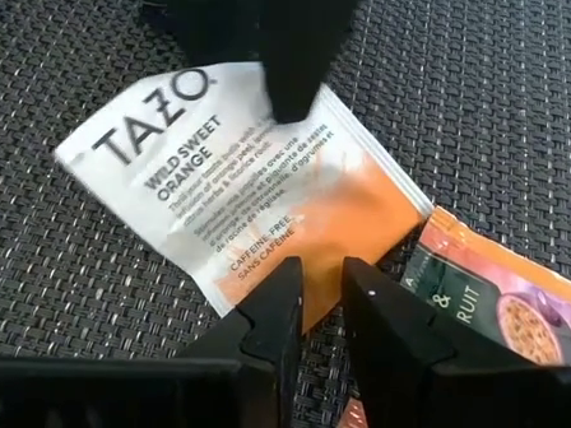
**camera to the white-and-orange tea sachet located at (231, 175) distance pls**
103 mm

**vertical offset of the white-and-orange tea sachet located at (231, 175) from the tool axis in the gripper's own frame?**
27 mm up

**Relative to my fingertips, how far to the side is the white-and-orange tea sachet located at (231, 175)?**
20 mm to the left

